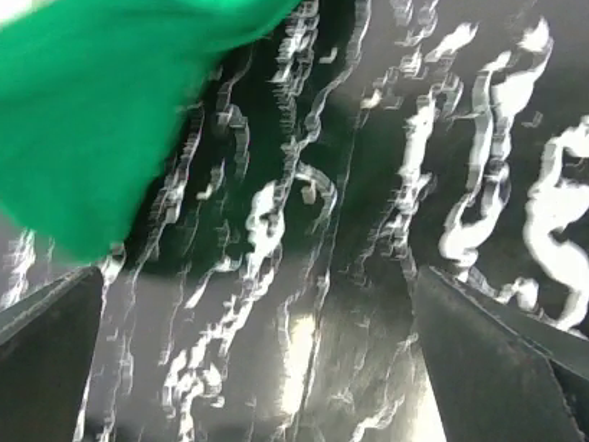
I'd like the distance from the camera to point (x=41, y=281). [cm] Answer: 48.0 cm
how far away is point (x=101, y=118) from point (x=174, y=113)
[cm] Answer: 5.5 cm
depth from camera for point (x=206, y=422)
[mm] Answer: 343 mm
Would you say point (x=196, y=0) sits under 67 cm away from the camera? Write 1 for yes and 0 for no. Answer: 1
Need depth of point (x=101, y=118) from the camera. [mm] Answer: 374 mm
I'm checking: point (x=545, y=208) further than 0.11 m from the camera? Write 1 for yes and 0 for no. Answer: 1
